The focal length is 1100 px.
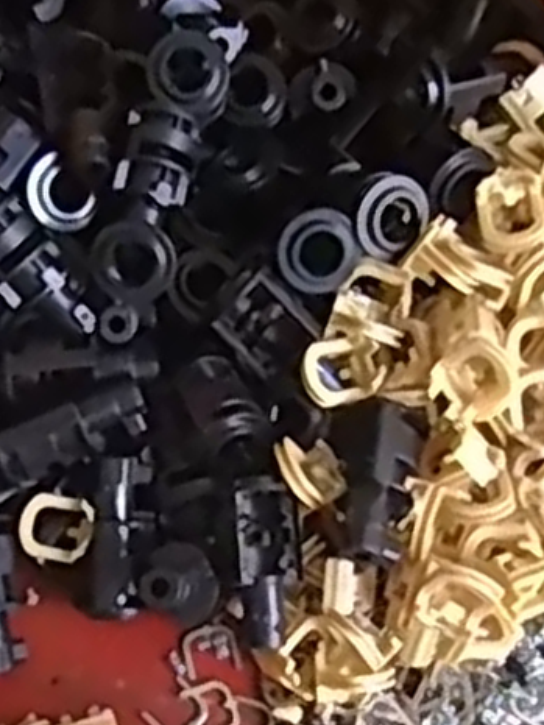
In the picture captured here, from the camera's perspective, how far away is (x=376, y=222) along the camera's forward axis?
1.191 feet

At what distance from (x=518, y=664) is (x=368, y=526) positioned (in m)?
0.07

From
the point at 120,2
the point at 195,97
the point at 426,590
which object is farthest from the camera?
the point at 120,2

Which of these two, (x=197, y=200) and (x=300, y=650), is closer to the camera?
(x=300, y=650)

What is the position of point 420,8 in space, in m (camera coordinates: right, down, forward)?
(0.055, -0.130, 0.428)

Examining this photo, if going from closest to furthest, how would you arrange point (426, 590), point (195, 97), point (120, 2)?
point (426, 590) → point (195, 97) → point (120, 2)

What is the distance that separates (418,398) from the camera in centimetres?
36.5

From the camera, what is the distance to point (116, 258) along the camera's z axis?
14.37 inches

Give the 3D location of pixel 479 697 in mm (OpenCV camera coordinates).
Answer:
(68, 109, 353)

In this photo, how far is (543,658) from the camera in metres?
0.36

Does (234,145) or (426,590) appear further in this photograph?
(234,145)

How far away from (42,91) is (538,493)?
21.6cm

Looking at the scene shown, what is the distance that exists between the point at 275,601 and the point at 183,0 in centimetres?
23.9

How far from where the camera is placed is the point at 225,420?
354 millimetres

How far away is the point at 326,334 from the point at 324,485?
0.167 ft

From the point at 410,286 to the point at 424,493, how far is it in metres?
0.07

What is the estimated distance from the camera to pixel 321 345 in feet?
1.20

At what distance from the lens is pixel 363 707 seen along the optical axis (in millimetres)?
354

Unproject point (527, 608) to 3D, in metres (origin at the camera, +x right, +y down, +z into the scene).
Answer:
(0.080, 0.077, 0.341)

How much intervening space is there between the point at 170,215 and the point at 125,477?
9.2 centimetres

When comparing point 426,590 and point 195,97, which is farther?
point 195,97

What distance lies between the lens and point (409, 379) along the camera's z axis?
1.197ft

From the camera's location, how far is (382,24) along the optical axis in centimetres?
42.9
